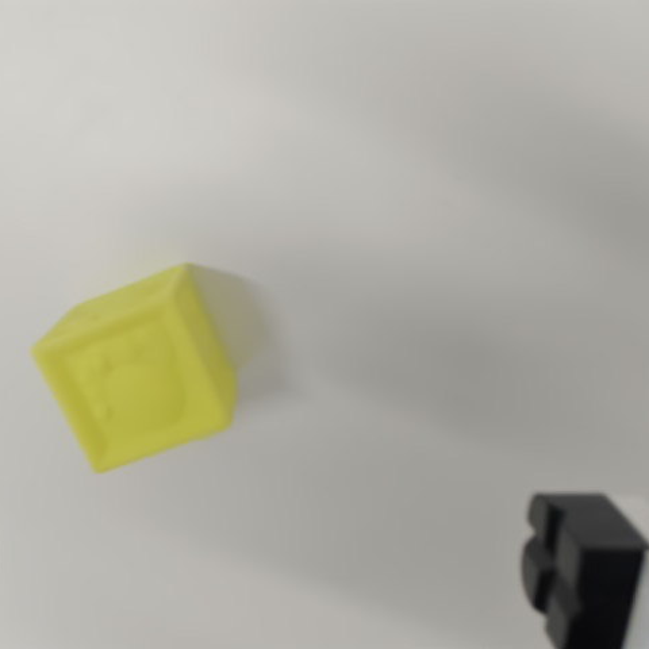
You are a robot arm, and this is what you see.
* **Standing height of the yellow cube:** 5 centimetres
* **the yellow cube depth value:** 24 centimetres
